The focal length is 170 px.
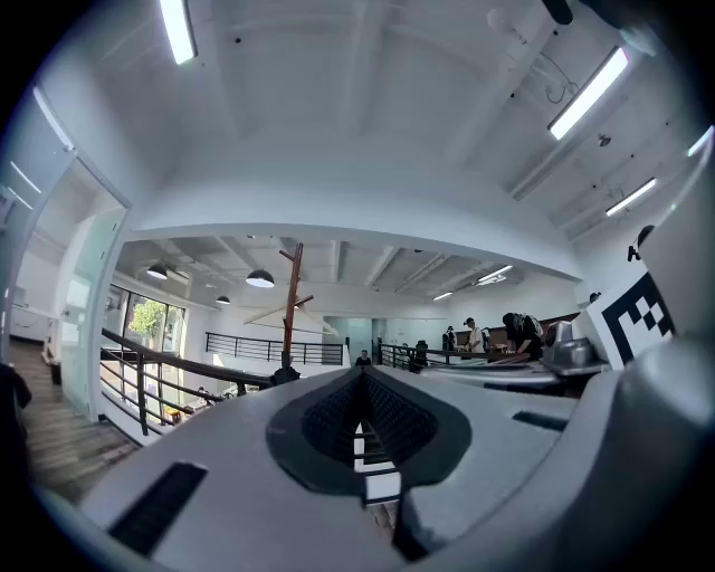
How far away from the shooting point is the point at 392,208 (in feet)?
5.22

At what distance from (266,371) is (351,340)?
348.9 centimetres

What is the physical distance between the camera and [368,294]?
6.66 m

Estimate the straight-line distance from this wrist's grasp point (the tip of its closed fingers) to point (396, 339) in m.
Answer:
6.65

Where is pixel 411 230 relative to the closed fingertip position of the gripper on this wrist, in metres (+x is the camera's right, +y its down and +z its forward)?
(0.494, -0.573, 1.441)

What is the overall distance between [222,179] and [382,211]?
1890 mm

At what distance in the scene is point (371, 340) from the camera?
6.23 meters

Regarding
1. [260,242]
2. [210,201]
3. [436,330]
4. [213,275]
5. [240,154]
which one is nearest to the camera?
[210,201]

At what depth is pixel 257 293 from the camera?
19.062 feet

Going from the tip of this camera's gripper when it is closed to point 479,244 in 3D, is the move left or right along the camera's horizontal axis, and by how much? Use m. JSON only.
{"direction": "right", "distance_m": 1.377}

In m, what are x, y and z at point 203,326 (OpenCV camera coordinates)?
(-6.242, 1.705, 5.240)

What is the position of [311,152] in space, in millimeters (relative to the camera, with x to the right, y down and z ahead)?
(-592, -1611, 1709)

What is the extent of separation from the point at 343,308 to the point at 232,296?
4373 mm

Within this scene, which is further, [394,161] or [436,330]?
[436,330]

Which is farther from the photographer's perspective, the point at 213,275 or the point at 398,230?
the point at 213,275

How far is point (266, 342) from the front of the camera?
573.0 centimetres

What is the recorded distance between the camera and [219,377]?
996 mm

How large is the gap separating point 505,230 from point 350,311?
5.41 metres

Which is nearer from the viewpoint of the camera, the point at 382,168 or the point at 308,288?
the point at 382,168

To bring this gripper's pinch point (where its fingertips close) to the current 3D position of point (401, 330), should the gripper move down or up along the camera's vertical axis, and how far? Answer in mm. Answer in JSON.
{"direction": "down", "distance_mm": 1750}

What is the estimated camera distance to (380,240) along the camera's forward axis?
1617 mm

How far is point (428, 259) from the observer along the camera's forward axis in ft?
16.48

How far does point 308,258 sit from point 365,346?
12.539 feet

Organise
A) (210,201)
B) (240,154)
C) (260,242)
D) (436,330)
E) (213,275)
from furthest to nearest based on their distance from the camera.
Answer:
(436,330), (213,275), (260,242), (240,154), (210,201)

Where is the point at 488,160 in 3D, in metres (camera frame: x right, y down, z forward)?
(2.059, -1.985, 1.933)

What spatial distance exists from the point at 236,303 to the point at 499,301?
9947 millimetres

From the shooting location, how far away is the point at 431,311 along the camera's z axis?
6.92 metres
